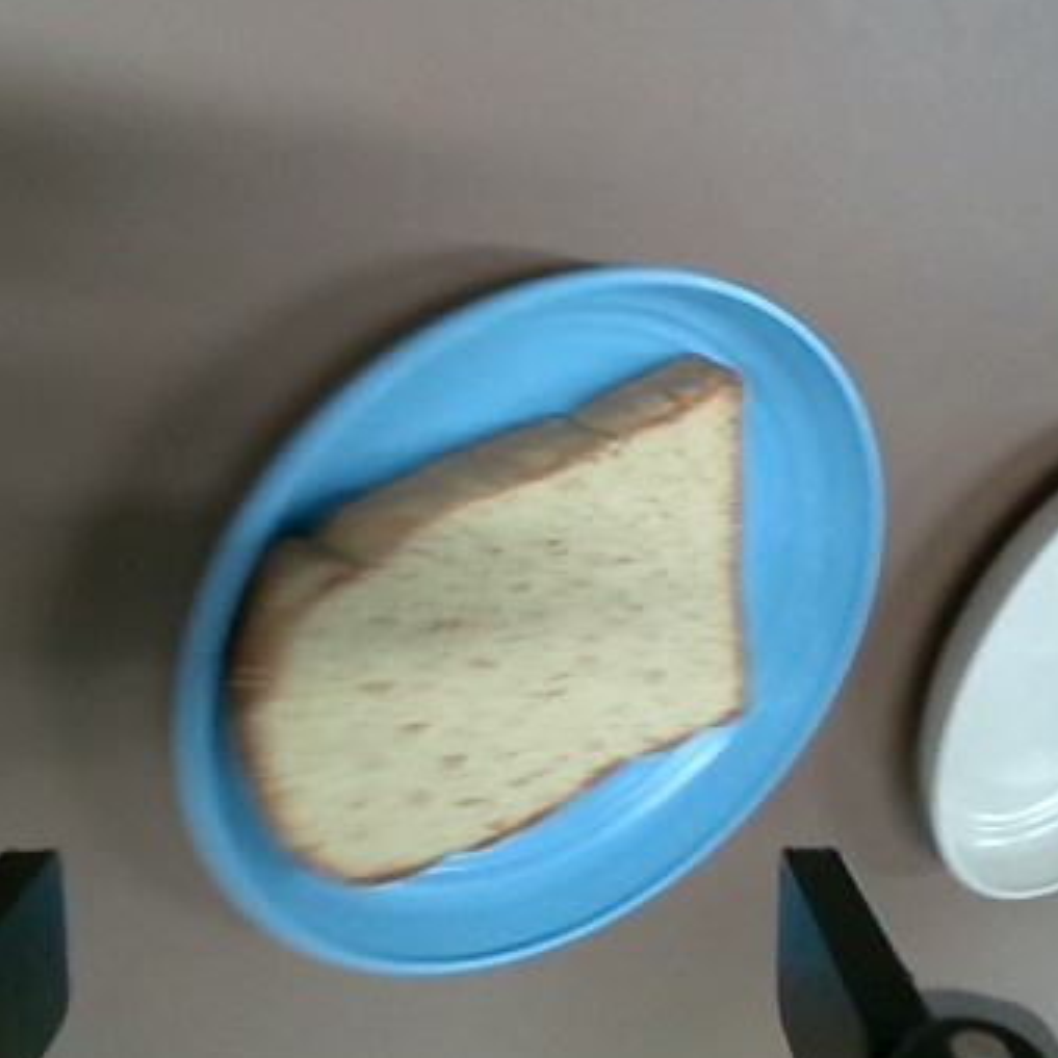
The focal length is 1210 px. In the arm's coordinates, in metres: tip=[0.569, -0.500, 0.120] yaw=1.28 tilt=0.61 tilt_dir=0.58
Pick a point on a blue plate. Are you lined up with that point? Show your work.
Blue plate: at (538, 347)
Going straight down, the gripper lands at: (178, 477)
Error right in the image ≈ 0.087 m
Error up in the image ≈ 0.014 m
Image right, in the arm's axes = (cos(yaw), sin(yaw)) = (cos(1.28), sin(1.28)) = (0.287, 0.958)
Image up, in the arm's axes = (-sin(yaw), cos(yaw)) = (-0.958, 0.287)
Move = error right × image right + error up × image up = 0.087 × (0.287, 0.958) + 0.014 × (-0.958, 0.287) = (0.012, 0.087) m
Target = tip + move = (0.569, -0.500) + (0.012, 0.087) = (0.581, -0.413) m
Distance to move = √(0.012² + 0.087²) = 0.088 m
Lined up (within 0.02 m)? 0.088 ≥ 0.02, so no
